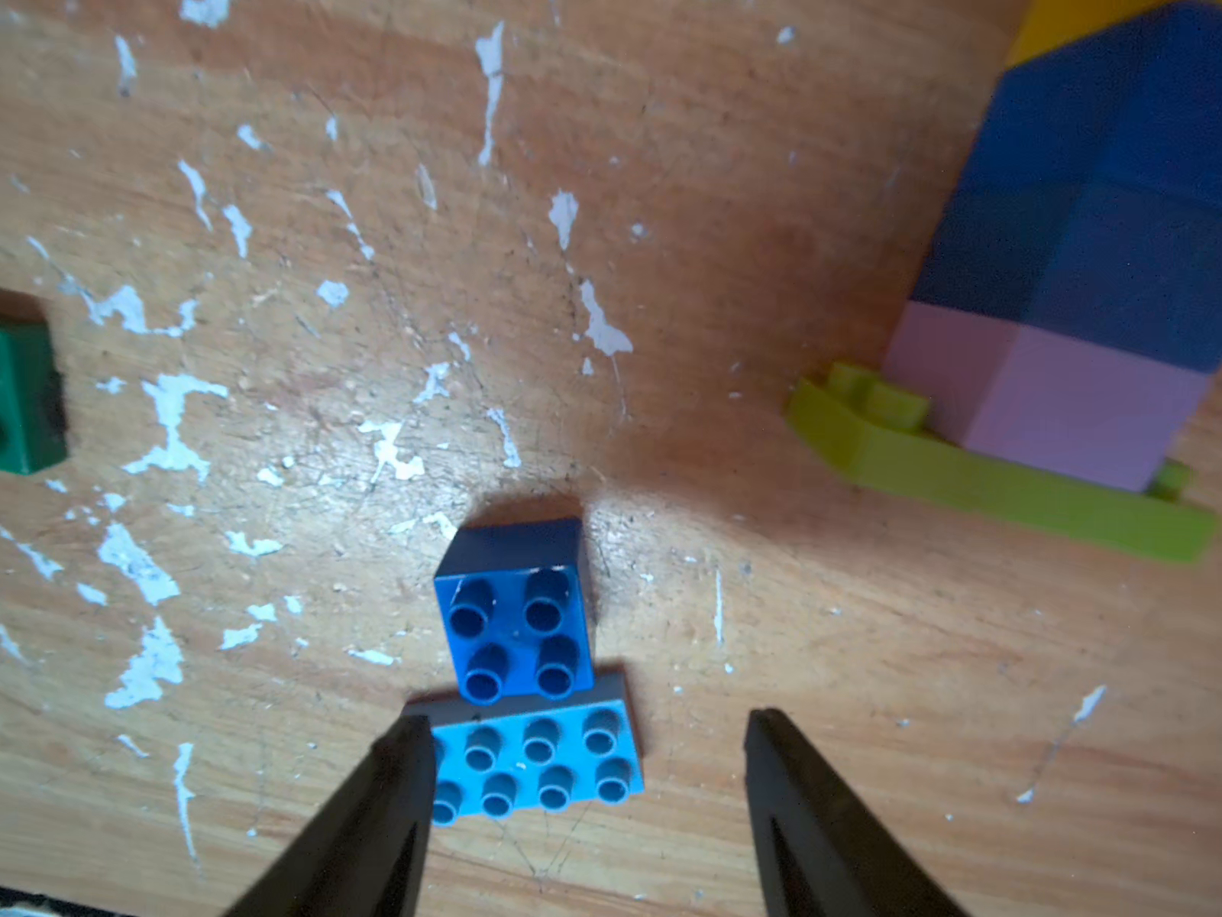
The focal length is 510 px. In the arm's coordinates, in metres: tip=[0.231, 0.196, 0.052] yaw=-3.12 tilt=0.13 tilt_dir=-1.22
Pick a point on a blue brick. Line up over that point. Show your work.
Blue brick: pixel (510, 575)
Where the gripper would land: (596, 653)
Gap right in the image ≈ -0.019 m
Gap up in the image ≈ 0.018 m
Image right, in the arm's axes = (cos(yaw), sin(yaw)) = (cos(-3.12), sin(-3.12)) = (-1.000, -0.022)
Image up, in the arm's axes = (-sin(yaw), cos(yaw)) = (0.022, -1.000)
Move = gap right × image right + gap up × image up = -0.019 × (-1.000, -0.022) + 0.018 × (0.022, -1.000) = (0.019, -0.018) m
Goal = tip + move = (0.231, 0.196) + (0.019, -0.018) = (0.250, 0.178) m
Length of the move = √(0.019² + (-0.018)²) = 0.026 m
Lined up before moving (within 0.02 m)? 0.026 ≥ 0.02, so no
